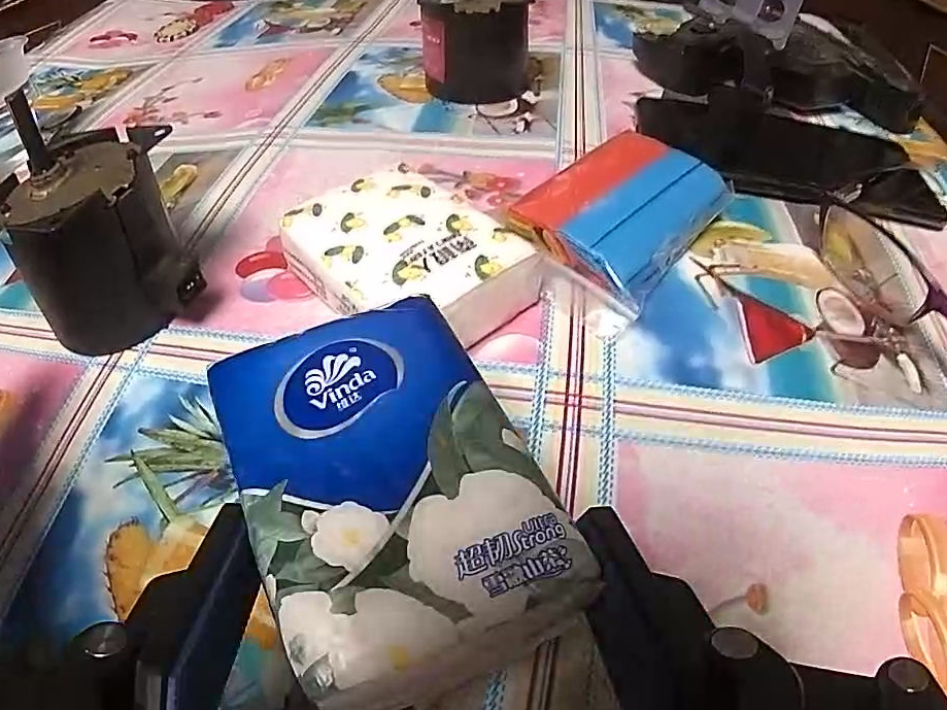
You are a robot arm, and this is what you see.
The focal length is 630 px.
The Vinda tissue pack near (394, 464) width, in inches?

About 2.0 inches

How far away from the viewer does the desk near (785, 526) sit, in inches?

About 5.6 inches

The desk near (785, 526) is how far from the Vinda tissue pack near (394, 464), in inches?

About 4.4 inches

